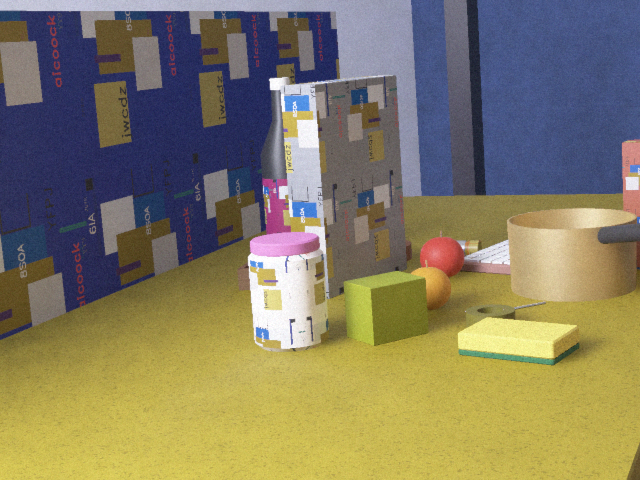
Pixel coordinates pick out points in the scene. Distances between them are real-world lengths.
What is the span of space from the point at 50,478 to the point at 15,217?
0.596m

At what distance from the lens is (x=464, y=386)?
1.119 meters

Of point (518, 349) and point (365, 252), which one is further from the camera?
point (365, 252)

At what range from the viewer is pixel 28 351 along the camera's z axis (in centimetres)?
137.5

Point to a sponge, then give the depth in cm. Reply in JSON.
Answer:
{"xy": [519, 340], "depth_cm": 118.4}

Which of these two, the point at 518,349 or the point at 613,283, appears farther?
the point at 613,283

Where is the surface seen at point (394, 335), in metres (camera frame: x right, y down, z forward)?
(0.087, 0.112, 1.303)

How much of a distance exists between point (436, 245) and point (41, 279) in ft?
1.821

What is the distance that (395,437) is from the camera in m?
0.989

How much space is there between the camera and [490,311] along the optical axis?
4.457 feet

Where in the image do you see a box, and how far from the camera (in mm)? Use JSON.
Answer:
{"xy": [346, 174], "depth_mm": 1564}

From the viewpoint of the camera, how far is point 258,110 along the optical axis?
7.018ft

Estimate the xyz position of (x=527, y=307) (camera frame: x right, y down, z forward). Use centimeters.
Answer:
(26.4, 8.6, 142.0)

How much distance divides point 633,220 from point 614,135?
3128 mm

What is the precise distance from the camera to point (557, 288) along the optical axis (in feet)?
4.716

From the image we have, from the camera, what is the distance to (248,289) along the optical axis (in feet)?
5.376

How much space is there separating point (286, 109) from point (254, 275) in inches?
12.84

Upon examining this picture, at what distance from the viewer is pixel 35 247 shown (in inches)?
59.42

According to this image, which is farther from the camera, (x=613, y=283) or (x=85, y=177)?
(x=85, y=177)
